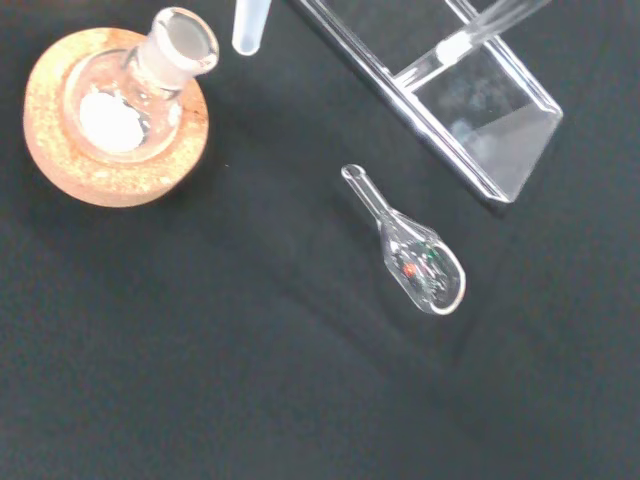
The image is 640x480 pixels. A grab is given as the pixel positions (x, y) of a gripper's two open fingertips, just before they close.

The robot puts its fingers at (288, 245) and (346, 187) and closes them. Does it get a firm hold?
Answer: No

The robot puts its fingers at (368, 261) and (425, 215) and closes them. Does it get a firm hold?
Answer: Yes

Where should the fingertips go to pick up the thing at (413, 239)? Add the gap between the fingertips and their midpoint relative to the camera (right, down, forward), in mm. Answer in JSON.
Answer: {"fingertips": [[375, 258], [418, 218]], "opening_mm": 41, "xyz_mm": [45, -2, 365]}

